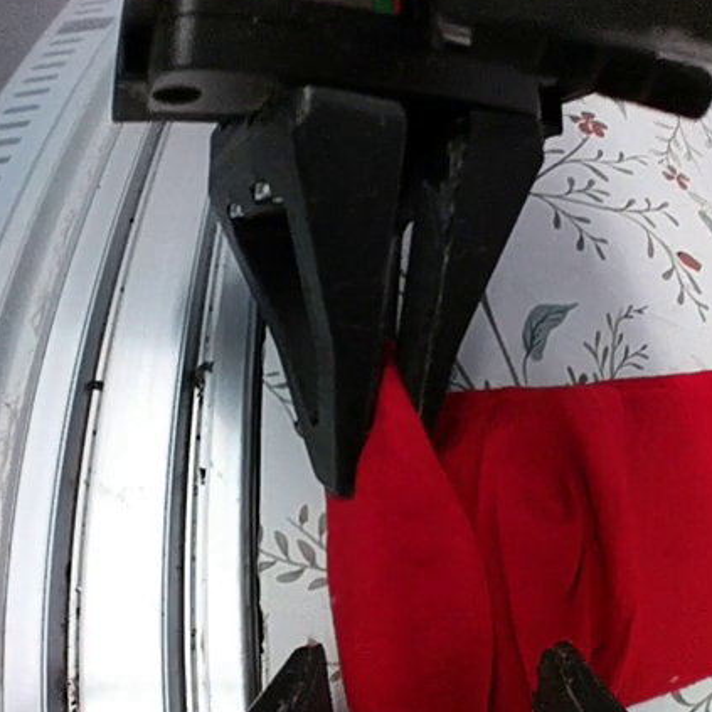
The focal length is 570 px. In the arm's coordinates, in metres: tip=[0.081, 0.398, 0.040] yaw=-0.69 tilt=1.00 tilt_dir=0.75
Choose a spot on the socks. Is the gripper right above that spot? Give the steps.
Socks: pixel (643, 514)
Spot straight below the gripper: (431, 669)
Offset right in the picture ~ 0.060 m
Offset up in the picture ~ 0.036 m
Picture right, in the arm's axes = (cos(yaw), sin(yaw)) = (cos(-0.69), sin(-0.69)) = (0.771, -0.637)
Picture up, in the arm's axes = (-sin(yaw), cos(yaw)) = (0.637, 0.771)
Move = offset right * picture right + offset up * picture up = 0.060 * (0.771, -0.637) + 0.036 * (0.637, 0.771) = (0.069, -0.010) m
Goal = tip + move = (0.081, 0.398) + (0.069, -0.010) = (0.150, 0.388) m
Distance to move = sqrt(0.069**2 + (-0.010)**2) = 0.070 m
Lined up (within 0.02 m)? 0.070 >= 0.02, so no
